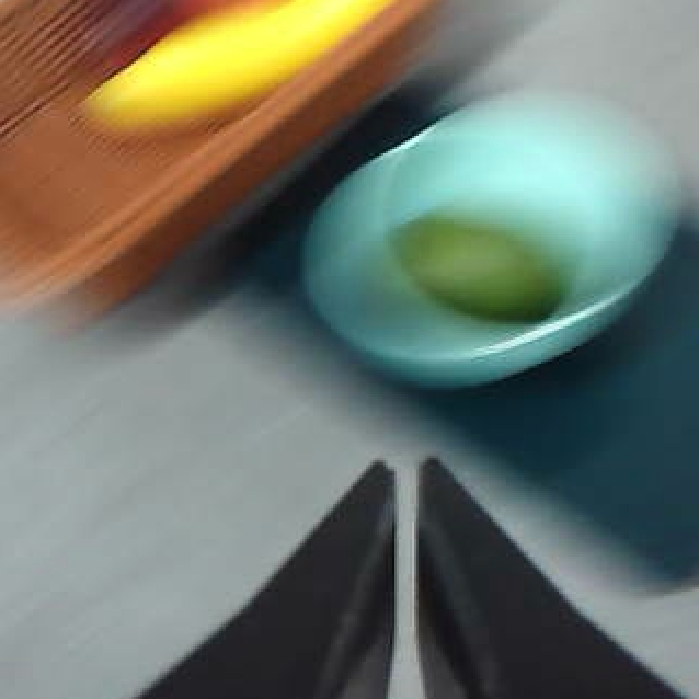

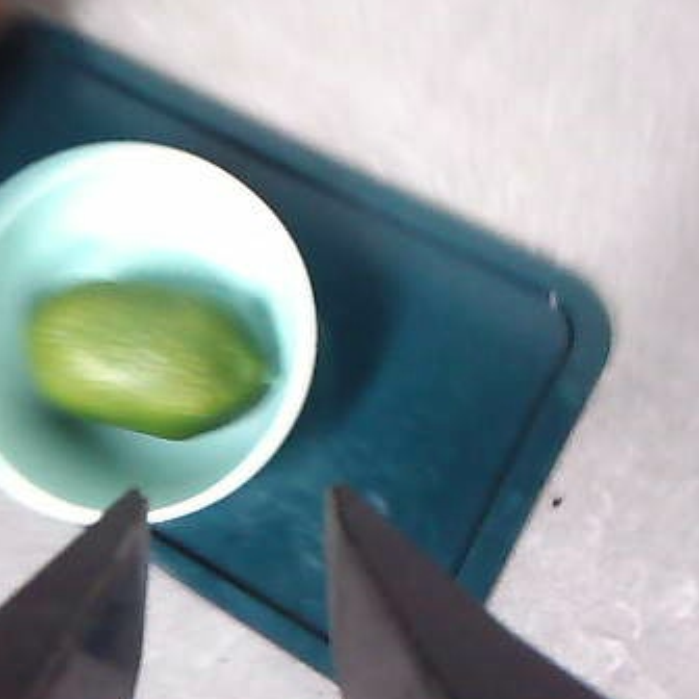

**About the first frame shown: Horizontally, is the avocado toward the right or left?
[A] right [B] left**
[A] right

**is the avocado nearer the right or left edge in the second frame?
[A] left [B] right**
[A] left

